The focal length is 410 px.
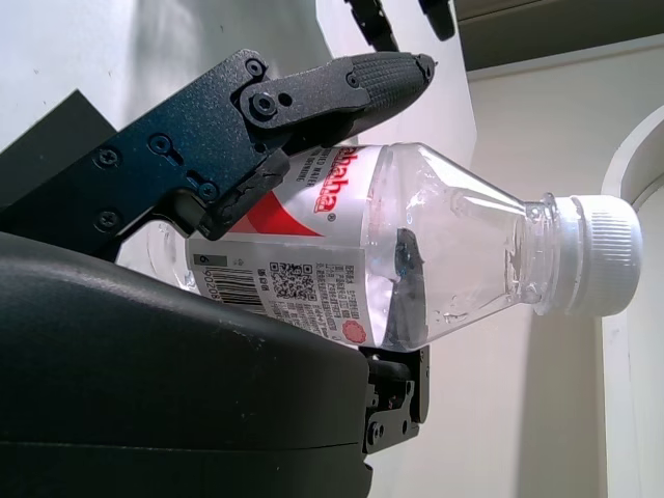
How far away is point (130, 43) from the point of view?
0.703 ft

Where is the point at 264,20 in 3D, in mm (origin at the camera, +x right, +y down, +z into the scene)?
(-58, -173, 306)

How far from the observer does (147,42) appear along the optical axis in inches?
8.79

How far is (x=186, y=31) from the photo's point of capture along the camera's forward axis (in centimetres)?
24.5

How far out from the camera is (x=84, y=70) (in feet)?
0.641

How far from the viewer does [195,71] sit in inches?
9.99

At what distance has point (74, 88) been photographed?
0.191 meters

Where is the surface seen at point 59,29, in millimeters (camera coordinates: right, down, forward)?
(-128, -101, 185)

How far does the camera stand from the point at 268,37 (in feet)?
1.019

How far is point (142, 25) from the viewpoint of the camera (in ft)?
0.723
